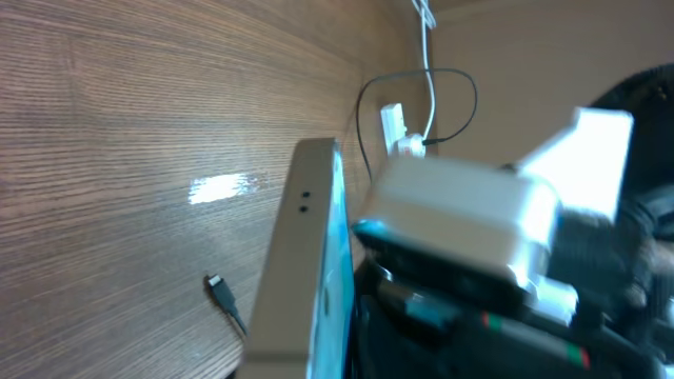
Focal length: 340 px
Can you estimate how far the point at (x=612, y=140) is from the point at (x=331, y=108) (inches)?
About 13.1 inches apart.

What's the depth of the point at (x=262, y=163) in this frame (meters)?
0.318 meters, roughly.

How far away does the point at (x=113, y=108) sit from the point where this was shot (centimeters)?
I'd say 20.3 centimeters.

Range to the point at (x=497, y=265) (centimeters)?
Close to 6.8 centimeters.

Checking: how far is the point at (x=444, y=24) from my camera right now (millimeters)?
Somewhere near 914 millimeters.

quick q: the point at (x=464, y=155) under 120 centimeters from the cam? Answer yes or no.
Yes.

